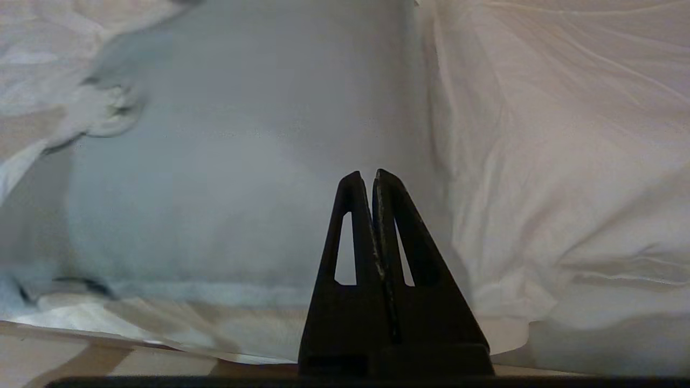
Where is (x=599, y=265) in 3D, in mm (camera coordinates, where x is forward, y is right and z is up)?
(240, 175, -47)

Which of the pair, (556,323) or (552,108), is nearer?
(556,323)

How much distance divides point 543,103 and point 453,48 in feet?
0.582

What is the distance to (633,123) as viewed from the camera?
258 mm

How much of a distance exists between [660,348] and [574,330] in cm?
5.6

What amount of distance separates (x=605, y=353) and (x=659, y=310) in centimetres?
4.6

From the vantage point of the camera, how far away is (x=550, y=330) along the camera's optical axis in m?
0.248

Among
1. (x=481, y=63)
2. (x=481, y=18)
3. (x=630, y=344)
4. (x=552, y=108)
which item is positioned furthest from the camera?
(x=481, y=18)

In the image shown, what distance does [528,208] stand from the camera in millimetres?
249

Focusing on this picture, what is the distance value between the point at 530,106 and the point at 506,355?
200 millimetres

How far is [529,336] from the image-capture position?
0.813 ft

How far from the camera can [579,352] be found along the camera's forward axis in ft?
0.821

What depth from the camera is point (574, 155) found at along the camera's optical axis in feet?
0.830

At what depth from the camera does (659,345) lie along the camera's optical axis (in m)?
0.239

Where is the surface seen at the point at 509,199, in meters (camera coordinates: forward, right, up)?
(0.259, 0.121, -0.002)

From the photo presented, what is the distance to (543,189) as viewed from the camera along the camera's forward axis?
0.250m

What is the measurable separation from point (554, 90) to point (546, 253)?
14.9 cm

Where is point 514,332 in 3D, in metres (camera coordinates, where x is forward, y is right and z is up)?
(0.244, 0.118, -0.095)

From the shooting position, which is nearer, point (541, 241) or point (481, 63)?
point (541, 241)

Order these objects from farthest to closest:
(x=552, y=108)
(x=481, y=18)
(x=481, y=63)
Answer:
(x=481, y=18) → (x=481, y=63) → (x=552, y=108)

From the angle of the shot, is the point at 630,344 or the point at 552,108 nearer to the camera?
the point at 630,344

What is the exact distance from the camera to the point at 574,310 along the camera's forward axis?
243 millimetres

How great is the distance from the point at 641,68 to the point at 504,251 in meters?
0.227
